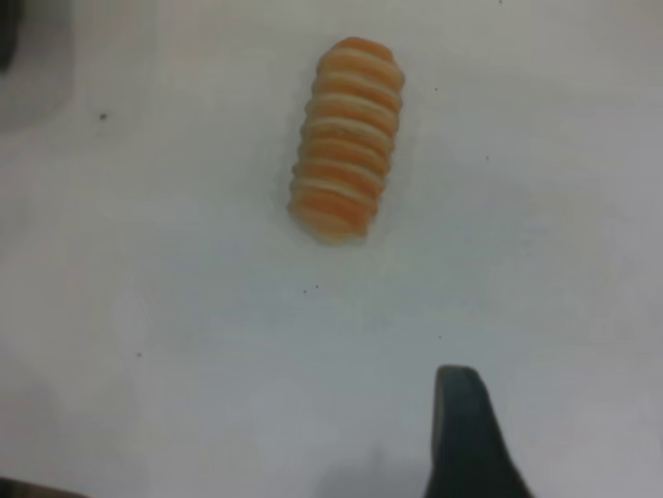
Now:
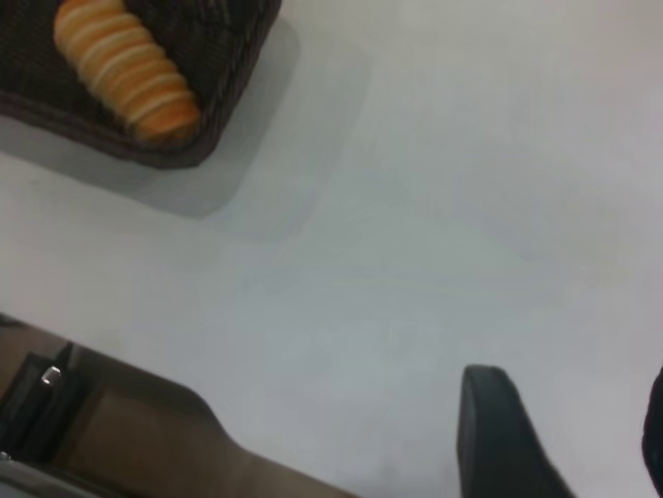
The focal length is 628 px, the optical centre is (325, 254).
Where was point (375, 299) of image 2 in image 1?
[298, 341]
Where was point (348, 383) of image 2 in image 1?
[279, 448]
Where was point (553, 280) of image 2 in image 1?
[495, 286]
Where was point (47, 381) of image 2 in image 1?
out of view
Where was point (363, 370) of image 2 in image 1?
[295, 430]
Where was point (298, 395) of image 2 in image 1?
[222, 474]
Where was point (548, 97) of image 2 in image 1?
[458, 81]
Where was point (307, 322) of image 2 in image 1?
[221, 382]
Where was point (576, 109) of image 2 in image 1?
[491, 91]
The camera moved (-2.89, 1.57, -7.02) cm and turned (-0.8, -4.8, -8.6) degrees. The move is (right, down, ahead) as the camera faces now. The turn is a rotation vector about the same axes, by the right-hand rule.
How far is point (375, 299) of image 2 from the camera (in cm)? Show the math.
Match in image 1: (298, 341)
Lens distortion: small
Corrected for the turn = (298, 341) rotated by (0.8, 4.8, 8.6) degrees = (338, 331)
Parallax in x = 338 - 375 = -37 px
Pixels from centre = 338 - 325 = 13 px
Depth = (focal length × move right - pixels from centre × move ahead) / parallax = (628 × (-2.89) - 13 × (-7.02)) / (-37) = (-1814.92 - (-91.26)) / (-37) = -1723.66 / (-37) = 46.6 cm
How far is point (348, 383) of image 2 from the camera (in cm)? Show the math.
Match in image 1: (279, 448)
Lens distortion: small
Corrected for the turn = (279, 448) rotated by (0.8, 4.8, 8.6) degrees = (304, 433)
Parallax in y = 433 - 383 = 50 px
Pixels from centre = 433 - 254 = 179 px
Depth = (focal length × move down - pixels from centre × move ahead) / parallax = (628 × 1.57 - 179 × (-7.02)) / 50 = (985.96 - (-1256.58)) / 50 = 2242.54 / 50 = 44.9 cm
